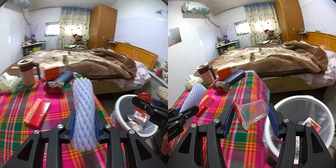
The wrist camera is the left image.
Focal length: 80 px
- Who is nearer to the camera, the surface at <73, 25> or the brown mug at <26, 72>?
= brown mug at <26, 72>
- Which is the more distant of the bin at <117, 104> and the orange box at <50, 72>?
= orange box
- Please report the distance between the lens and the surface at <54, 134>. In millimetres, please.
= 60
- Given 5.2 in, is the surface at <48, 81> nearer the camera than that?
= no
